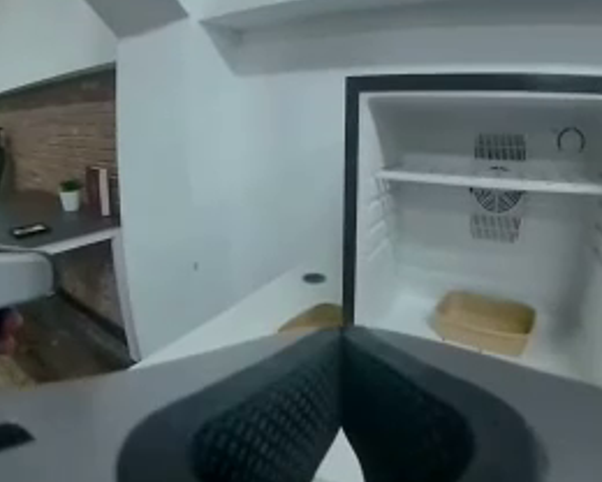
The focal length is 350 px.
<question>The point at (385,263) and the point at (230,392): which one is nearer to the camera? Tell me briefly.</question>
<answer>The point at (230,392).</answer>
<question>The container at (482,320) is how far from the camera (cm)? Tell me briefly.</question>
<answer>The camera is 57cm from the container at (482,320).</answer>
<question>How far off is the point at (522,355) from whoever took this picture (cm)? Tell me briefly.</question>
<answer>It's roughly 52cm from the lens.</answer>
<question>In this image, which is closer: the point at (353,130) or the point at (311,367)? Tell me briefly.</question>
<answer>The nearer one is the point at (311,367).</answer>
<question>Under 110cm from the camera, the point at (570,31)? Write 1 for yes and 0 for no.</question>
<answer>1</answer>
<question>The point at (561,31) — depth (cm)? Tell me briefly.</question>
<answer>The point at (561,31) sits about 55cm away.</answer>
